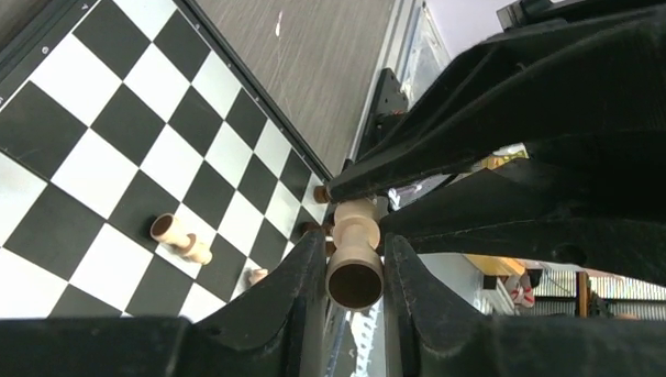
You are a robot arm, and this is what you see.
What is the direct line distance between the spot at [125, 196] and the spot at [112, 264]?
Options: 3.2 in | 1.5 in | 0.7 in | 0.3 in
1.5 in
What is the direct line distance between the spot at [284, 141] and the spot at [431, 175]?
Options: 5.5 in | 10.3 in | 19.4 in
10.3 in
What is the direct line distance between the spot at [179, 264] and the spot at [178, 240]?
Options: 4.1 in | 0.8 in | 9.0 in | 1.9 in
0.8 in
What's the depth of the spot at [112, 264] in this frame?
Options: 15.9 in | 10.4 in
10.4 in
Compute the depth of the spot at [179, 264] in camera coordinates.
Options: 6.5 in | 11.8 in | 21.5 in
11.8 in
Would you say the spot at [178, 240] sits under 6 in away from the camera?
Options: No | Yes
No
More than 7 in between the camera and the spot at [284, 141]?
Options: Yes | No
Yes
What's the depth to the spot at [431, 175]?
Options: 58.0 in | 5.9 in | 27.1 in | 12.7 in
5.9 in
